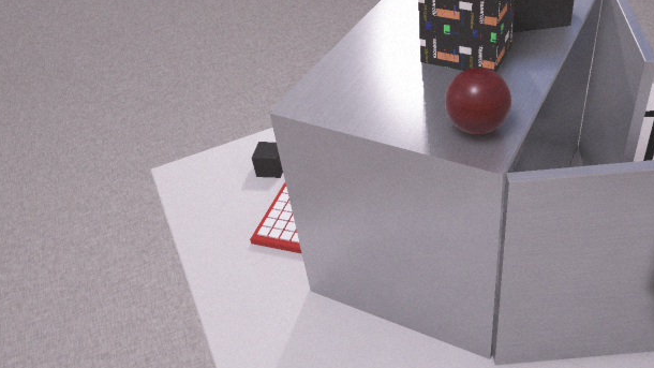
depth difference (the cube seen at 267,160 farther than the ball seen at 477,101): 0.496 metres
the spot at 180,235 distance from viewpoint: 1.046 metres
camera range gap the spot at 85,118 over the spot at 448,288: 1.768 metres
the spot at 589,313 depth from viewpoint: 0.727 metres
spatial distance the spot at 589,313 to the ball seen at 477,101: 0.308 metres
